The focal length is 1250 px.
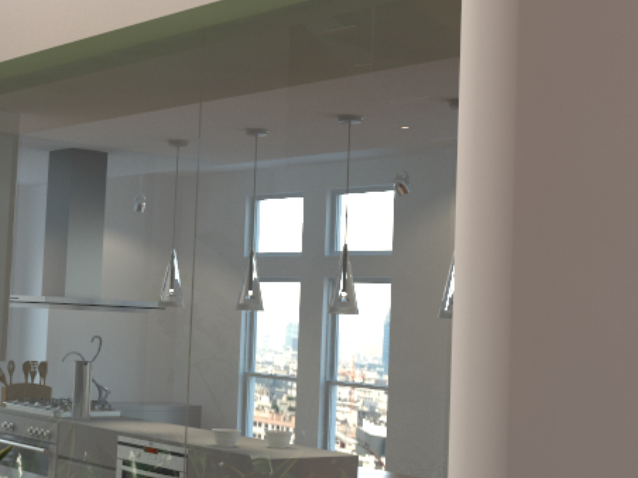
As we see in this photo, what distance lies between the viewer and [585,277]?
1.25 m

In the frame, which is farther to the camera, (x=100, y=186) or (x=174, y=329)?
(x=100, y=186)

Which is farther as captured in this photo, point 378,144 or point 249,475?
point 249,475

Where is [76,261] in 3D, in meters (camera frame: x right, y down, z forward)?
(-0.73, 0.07, 3.71)

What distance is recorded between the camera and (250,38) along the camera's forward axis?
317cm

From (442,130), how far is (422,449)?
67cm

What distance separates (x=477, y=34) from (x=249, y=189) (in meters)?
1.81

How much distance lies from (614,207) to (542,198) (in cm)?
7

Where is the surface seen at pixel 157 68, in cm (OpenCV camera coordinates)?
(-45, -48, 347)

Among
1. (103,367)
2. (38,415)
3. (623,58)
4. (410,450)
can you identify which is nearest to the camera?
(623,58)

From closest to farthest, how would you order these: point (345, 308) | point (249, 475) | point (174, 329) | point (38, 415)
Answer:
point (345, 308) < point (249, 475) < point (174, 329) < point (38, 415)

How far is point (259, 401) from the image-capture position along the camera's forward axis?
3047 mm

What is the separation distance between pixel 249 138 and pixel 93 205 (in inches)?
28.5

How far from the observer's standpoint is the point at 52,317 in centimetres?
378

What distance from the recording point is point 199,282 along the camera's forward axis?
3.25 metres

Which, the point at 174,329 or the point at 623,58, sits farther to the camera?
the point at 174,329

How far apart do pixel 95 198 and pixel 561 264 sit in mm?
2565

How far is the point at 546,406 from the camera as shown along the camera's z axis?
125cm

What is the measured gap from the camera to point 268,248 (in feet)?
10.0

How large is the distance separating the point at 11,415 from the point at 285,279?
1.37 m

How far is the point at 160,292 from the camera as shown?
3379 millimetres

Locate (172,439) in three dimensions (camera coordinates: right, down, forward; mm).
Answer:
(-385, 529, 3291)

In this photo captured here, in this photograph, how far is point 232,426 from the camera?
312 cm
